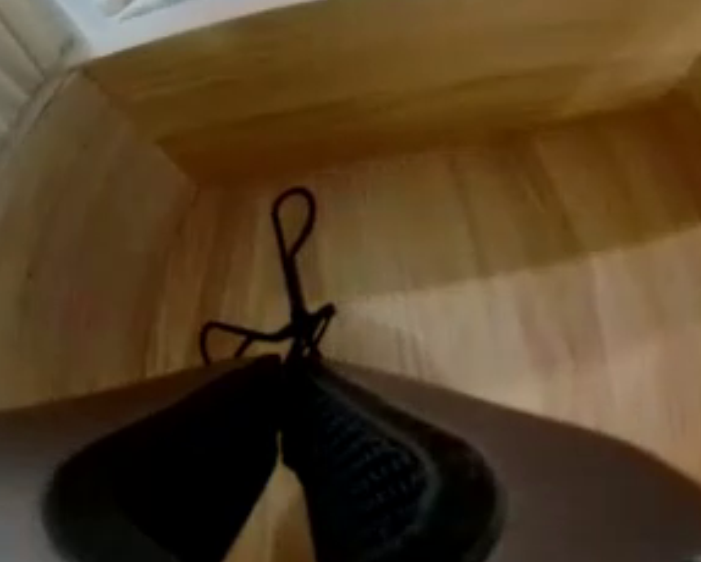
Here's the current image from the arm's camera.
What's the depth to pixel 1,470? 5 cm
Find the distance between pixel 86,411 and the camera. 7 cm
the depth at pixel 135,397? 8 cm
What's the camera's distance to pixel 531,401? 16 cm
